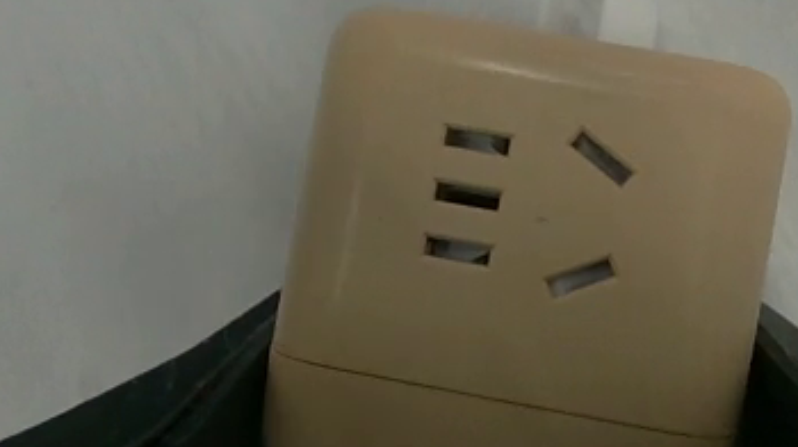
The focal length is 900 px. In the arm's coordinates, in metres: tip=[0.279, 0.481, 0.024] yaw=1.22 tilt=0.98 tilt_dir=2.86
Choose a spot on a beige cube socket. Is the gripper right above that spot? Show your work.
Beige cube socket: at (527, 272)
Where the gripper would land: (513, 302)
Gap right in the picture ≈ 0.007 m
Gap up in the picture ≈ 0.005 m
Picture right, in the arm's axes = (cos(yaw), sin(yaw)) = (cos(1.22), sin(1.22)) = (0.344, 0.939)
Picture up, in the arm's axes = (-sin(yaw), cos(yaw)) = (-0.939, 0.344)
Move = gap right × picture right + gap up × picture up = 0.007 × (0.344, 0.939) + 0.005 × (-0.939, 0.344) = (-0.002, 0.008) m
New position = tip + move = (0.279, 0.481) + (-0.002, 0.008) = (0.277, 0.489) m
Distance to move = √((-0.002)² + 0.008²) = 0.008 m
Lined up (within 0.02 m)? 0.008 < 0.02, so yes
